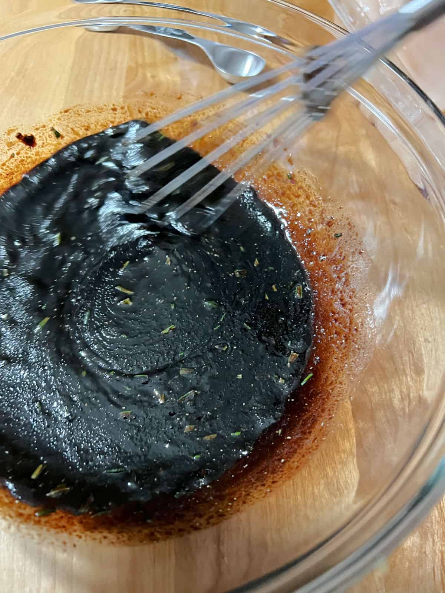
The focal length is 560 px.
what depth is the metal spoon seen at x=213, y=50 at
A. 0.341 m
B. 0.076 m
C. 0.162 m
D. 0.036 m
A. 0.341 m
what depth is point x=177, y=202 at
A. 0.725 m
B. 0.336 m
B. 0.336 m
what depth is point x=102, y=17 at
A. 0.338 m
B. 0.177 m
A. 0.338 m
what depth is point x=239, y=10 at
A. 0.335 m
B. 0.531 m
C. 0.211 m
A. 0.335 m
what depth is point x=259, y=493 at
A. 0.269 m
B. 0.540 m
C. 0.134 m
A. 0.269 m
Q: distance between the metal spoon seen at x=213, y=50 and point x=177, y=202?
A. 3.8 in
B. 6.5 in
A. 3.8 in
